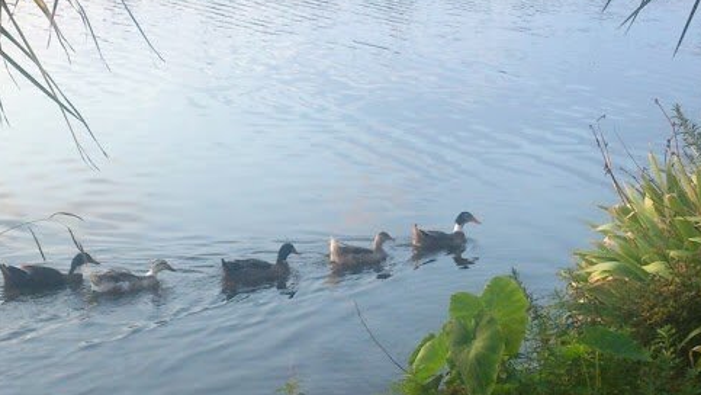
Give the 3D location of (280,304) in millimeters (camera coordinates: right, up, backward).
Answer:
(-625, -948, -11160)

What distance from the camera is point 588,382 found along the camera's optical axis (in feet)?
18.2

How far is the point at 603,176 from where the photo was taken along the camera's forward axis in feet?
50.2

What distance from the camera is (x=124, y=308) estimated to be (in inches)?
426

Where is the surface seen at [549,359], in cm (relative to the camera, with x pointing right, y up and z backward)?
(90, -73, -574)

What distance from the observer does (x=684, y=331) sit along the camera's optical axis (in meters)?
6.39

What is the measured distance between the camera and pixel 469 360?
16.4 feet

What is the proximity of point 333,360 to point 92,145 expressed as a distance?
723cm

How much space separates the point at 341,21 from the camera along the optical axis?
25.6m

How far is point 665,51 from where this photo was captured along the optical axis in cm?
2479

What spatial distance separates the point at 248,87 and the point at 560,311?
12276 mm

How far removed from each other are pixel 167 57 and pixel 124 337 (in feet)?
37.0

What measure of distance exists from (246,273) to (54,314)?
183 centimetres

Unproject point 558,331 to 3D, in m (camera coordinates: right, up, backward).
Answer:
(1.08, -0.70, -6.60)

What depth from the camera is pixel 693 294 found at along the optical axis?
639 centimetres

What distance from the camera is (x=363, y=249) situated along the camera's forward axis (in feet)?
40.4

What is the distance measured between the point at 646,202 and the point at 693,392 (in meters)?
2.09
